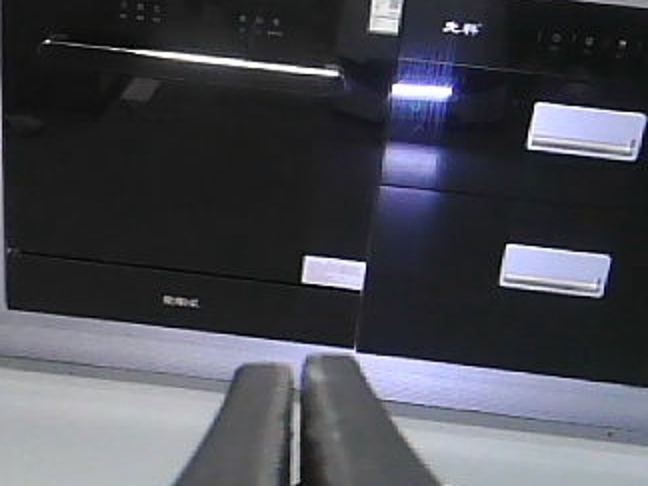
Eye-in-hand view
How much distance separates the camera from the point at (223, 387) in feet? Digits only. 5.6
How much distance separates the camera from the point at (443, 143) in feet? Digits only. 4.9
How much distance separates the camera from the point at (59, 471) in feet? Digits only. 4.8
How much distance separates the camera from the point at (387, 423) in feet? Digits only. 0.3
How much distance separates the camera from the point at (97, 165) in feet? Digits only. 5.0
